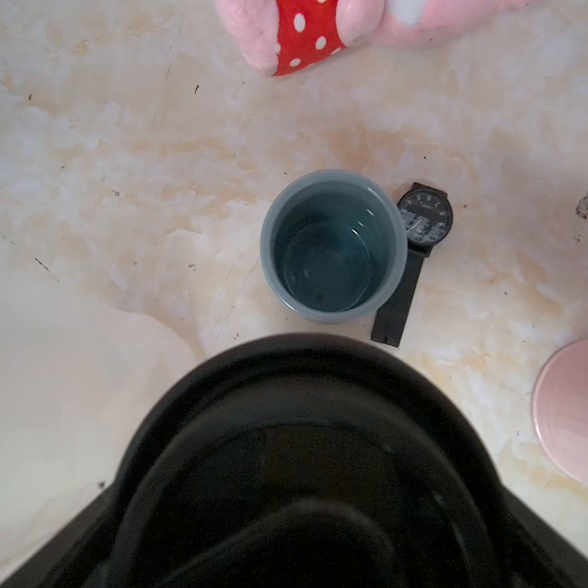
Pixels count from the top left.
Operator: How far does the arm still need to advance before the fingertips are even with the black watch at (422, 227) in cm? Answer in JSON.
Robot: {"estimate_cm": 18.2}
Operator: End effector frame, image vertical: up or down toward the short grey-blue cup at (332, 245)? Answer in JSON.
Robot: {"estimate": "up"}
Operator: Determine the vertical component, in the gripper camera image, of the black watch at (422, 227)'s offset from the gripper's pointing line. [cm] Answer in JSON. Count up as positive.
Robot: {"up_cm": 2.4}
